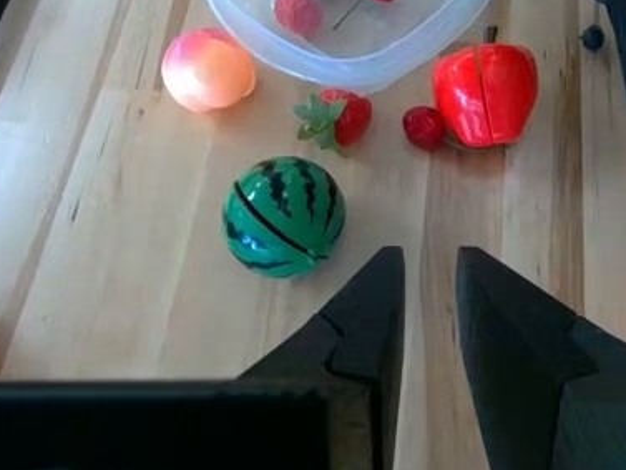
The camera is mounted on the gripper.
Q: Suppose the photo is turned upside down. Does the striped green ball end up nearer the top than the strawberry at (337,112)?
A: yes
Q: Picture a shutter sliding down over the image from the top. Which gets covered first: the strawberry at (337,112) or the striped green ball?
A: the strawberry
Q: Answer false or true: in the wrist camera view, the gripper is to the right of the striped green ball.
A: true
